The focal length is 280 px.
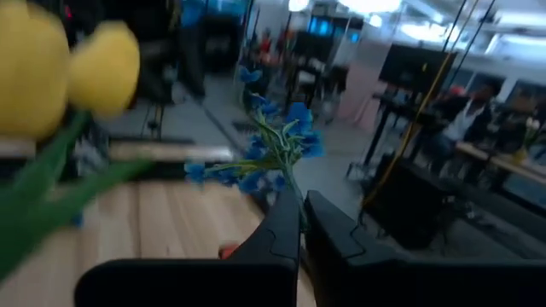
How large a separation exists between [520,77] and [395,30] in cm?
204.7

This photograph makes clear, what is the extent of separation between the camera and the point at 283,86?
16.030ft

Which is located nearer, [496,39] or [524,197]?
[524,197]

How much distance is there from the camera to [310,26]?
4888 millimetres

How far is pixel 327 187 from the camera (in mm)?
2693

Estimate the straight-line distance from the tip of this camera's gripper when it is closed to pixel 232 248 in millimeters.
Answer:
234

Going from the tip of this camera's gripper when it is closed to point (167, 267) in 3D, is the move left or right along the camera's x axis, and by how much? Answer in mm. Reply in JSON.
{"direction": "left", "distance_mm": 24}

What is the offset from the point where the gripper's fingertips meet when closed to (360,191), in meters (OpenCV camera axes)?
(0.848, 0.358, 2.709)

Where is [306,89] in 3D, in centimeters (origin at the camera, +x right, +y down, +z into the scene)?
(52.0, -111.0, 470.5)

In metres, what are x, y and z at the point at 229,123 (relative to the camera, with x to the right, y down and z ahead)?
(-0.620, -0.412, 3.658)

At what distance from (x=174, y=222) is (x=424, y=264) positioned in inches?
19.79

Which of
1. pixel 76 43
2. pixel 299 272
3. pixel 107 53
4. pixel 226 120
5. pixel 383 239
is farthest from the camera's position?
pixel 226 120

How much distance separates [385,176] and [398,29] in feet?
11.95

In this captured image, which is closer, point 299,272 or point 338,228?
point 338,228

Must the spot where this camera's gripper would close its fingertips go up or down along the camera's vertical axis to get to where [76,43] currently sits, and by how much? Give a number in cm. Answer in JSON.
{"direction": "up", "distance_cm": 10.4}

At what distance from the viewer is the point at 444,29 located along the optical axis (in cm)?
460.7

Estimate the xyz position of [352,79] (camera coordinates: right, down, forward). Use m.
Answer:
(1.400, -1.365, 5.050)

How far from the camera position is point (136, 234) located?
17.06 inches

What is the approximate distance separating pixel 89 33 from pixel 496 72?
585.7 cm

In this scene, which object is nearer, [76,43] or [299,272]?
[76,43]

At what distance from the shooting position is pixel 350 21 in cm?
480.0

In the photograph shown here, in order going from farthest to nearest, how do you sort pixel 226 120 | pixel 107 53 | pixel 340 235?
pixel 226 120
pixel 107 53
pixel 340 235

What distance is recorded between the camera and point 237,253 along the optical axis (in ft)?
0.20

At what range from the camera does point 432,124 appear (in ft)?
8.42

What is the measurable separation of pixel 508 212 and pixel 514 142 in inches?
20.34

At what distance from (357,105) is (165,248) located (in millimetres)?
5102

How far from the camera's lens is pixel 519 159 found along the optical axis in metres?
1.93
